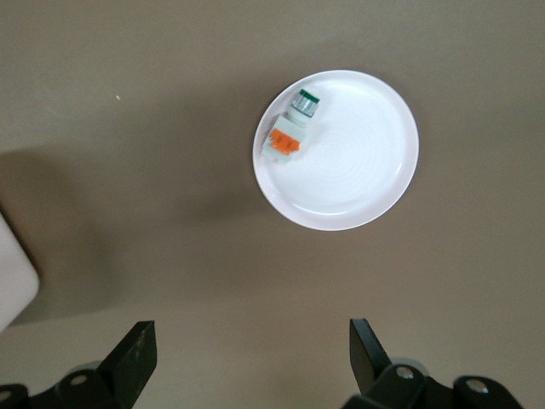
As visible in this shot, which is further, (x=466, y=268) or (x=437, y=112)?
(x=466, y=268)

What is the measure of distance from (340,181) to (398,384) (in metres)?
0.31

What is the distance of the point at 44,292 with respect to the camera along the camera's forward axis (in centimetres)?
49.6

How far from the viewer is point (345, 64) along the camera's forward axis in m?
0.35

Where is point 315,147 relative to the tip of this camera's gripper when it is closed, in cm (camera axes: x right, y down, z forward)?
(5.9, -12.7, 21.9)

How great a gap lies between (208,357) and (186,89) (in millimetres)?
407

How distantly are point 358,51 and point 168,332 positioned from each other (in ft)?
1.55

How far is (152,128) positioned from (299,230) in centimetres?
21.9

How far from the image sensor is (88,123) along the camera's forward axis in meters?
0.39

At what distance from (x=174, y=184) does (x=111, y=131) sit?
0.10 meters

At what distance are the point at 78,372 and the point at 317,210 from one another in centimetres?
33.1

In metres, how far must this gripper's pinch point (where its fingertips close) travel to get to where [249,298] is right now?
0.32

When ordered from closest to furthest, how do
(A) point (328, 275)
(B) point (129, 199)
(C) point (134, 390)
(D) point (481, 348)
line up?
(C) point (134, 390) → (B) point (129, 199) → (A) point (328, 275) → (D) point (481, 348)

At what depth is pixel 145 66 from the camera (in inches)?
14.21

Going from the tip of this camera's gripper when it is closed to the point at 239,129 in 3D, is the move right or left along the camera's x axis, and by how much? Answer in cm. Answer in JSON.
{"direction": "left", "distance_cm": 2.9}

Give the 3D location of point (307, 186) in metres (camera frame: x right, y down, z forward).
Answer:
(0.041, -0.024, 0.401)

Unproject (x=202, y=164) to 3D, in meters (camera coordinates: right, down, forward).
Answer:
(-0.088, -0.050, 0.402)

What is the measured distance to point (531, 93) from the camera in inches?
13.68

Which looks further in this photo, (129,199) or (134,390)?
(129,199)

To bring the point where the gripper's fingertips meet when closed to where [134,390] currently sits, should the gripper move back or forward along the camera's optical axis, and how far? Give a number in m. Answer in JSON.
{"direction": "back", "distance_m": 0.038}

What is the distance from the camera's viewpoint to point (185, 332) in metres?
0.51

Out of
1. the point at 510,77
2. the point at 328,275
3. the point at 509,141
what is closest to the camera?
the point at 510,77

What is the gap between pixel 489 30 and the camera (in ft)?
1.07

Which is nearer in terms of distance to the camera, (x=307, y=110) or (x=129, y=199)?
(x=307, y=110)

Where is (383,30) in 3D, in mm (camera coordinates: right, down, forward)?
(111, -179, 333)

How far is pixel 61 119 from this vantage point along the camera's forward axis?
390 mm

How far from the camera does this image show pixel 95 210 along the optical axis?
43.5cm
